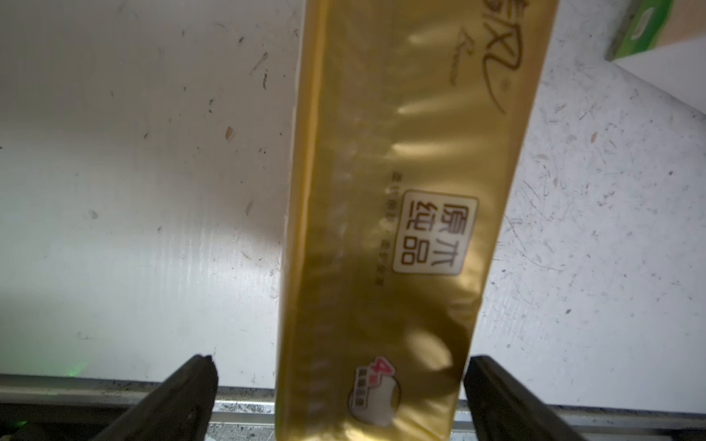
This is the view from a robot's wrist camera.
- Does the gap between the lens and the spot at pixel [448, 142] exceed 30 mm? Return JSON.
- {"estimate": true}
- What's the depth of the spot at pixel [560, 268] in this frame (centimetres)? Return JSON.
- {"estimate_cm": 19}
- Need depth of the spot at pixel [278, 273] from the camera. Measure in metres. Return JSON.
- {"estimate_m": 0.16}
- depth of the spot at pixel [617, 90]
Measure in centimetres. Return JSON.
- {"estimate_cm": 17}
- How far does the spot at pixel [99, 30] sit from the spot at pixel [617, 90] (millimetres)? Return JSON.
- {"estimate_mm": 287}
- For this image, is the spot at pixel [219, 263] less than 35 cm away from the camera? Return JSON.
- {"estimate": true}
